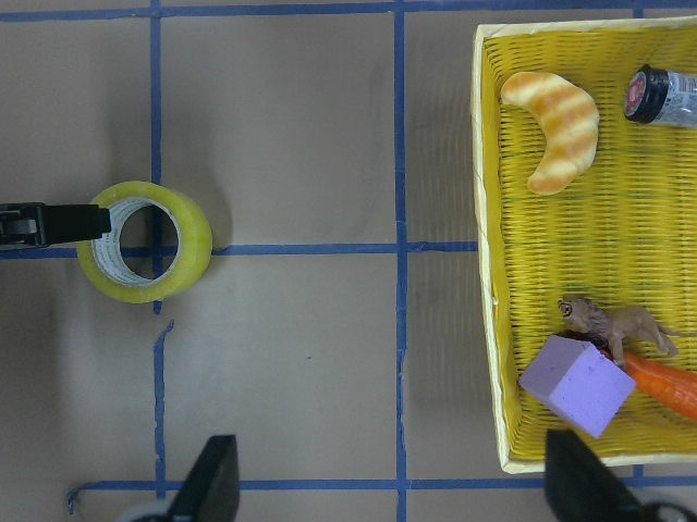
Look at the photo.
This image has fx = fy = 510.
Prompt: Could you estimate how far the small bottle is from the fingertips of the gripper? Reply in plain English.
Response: Approximately 43.1 centimetres.

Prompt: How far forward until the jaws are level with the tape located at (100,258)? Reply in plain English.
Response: Approx. 30.2 centimetres.

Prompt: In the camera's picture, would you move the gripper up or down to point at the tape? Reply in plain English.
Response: The gripper should go up.

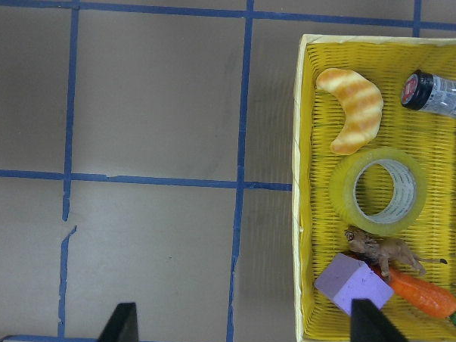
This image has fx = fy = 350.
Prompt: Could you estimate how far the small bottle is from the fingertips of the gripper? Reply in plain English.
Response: Approximately 41.0 centimetres.

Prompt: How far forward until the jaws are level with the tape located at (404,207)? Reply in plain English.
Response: Approx. 29.3 centimetres.

